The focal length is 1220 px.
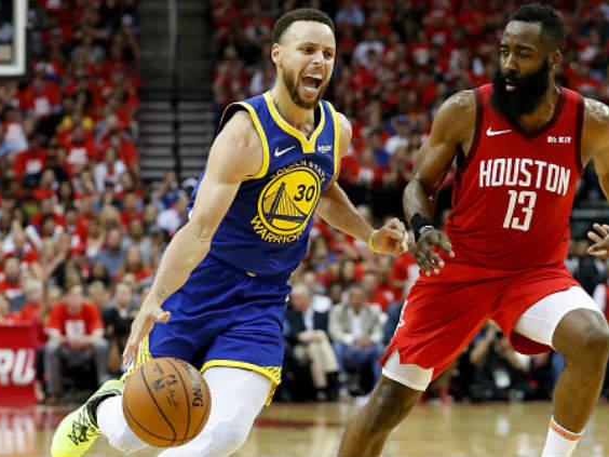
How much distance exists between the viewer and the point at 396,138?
16.6 metres

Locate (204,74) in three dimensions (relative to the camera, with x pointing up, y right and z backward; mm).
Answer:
(2510, -1623, -19867)

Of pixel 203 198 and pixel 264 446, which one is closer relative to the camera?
pixel 203 198

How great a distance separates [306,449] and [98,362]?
14.5ft

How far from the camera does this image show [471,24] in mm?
19576

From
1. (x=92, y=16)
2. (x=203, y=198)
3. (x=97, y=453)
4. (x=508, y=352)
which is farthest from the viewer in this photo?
(x=92, y=16)

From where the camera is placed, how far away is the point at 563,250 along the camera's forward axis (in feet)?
18.2

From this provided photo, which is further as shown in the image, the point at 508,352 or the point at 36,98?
the point at 36,98

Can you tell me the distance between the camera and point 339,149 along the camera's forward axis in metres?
5.26

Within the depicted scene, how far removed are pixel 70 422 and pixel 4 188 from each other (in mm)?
10418

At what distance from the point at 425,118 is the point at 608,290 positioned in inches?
194

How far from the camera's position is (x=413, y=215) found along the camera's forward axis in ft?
17.3

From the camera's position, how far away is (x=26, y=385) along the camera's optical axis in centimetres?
1215

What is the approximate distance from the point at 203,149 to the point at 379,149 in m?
3.14

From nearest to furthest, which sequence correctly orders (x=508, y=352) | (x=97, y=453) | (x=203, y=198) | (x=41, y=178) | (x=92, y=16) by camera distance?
(x=203, y=198) < (x=97, y=453) < (x=508, y=352) < (x=41, y=178) < (x=92, y=16)

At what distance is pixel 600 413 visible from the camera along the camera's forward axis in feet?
37.8

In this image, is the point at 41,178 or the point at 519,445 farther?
the point at 41,178

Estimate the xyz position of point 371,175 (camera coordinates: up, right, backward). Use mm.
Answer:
(675, 861, -15560)

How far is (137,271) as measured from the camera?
1320 centimetres

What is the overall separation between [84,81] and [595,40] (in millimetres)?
7844

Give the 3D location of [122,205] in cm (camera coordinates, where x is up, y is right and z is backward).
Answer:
(28, -227, -1525)

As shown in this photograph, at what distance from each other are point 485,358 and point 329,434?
3.59 m

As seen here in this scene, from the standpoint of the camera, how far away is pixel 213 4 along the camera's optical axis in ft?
65.8
